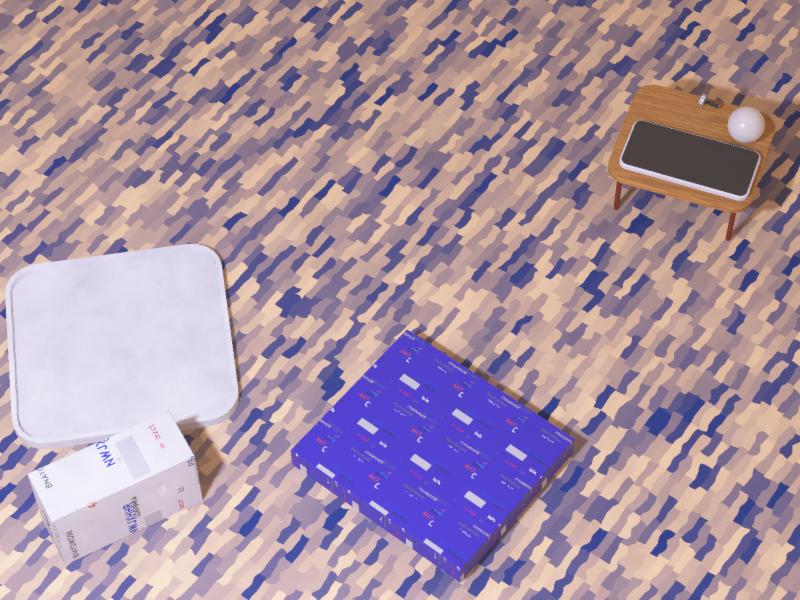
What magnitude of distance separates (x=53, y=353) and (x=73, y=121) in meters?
0.348

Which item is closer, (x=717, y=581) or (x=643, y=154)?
(x=717, y=581)

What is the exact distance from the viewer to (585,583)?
208.5 centimetres

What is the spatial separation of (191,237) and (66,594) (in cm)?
48.0

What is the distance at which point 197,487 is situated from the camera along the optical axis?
211.9 centimetres

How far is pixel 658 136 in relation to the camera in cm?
232.9

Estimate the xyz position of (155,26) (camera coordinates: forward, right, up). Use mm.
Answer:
(2550, -315, 352)

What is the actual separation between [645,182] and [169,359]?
58.5 centimetres

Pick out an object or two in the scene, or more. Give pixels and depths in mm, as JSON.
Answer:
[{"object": "box", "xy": [116, 487], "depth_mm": 2047}, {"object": "phone", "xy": [690, 160], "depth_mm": 2307}]

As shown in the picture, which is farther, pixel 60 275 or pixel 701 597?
pixel 60 275

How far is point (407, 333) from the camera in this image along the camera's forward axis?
2232mm

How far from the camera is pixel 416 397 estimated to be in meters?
2.183

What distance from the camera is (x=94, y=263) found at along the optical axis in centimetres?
232.4

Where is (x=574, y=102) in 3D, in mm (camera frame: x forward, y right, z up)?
(2470, 217, 246)

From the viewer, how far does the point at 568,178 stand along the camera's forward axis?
7.873ft

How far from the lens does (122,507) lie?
6.803ft

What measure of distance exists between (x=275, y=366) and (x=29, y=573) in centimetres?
36.2
